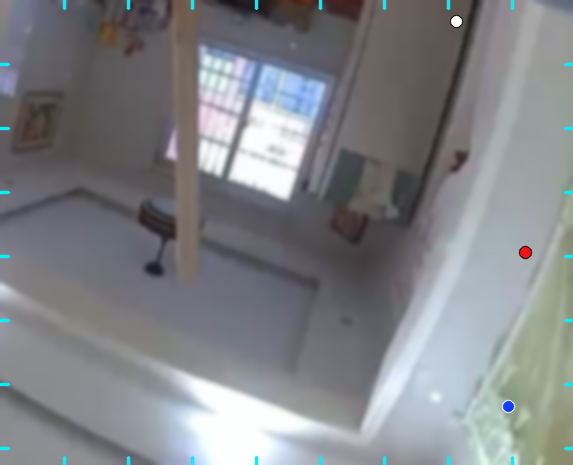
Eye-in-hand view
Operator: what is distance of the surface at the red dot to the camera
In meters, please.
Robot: 2.08 metres
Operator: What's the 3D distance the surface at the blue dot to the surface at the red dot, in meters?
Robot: 0.62 metres
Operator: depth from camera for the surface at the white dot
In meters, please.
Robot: 3.26 metres
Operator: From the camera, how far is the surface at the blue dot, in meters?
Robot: 1.86 metres
